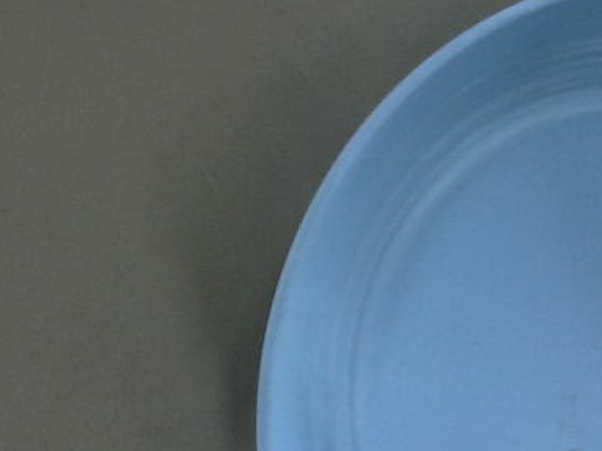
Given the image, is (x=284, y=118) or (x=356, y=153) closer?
(x=356, y=153)

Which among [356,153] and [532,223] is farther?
[532,223]

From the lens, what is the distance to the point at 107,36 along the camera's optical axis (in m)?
0.178

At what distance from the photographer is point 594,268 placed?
0.592 feet

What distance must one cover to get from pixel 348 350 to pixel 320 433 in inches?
0.74

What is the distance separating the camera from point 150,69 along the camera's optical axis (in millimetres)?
179

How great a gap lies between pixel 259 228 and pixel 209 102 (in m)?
0.032

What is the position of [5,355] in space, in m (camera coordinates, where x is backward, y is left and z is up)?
(-0.176, 0.067, -0.029)

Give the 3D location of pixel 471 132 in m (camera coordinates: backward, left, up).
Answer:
(-0.173, -0.039, 0.021)

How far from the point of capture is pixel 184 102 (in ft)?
0.590

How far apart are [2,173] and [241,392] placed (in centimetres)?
7.5

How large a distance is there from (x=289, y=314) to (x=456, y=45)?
66mm

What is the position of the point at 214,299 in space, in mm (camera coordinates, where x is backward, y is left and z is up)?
(-181, 20, -17)

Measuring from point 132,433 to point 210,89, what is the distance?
3.24 inches

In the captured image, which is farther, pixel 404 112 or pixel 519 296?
pixel 519 296

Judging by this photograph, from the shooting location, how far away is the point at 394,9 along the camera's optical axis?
0.609 feet

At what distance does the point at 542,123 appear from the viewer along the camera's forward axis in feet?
0.584

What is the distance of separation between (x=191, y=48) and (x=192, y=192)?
0.034 m

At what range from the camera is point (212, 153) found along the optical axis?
181 millimetres

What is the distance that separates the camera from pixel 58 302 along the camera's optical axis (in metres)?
0.177

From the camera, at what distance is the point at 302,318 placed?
0.531ft
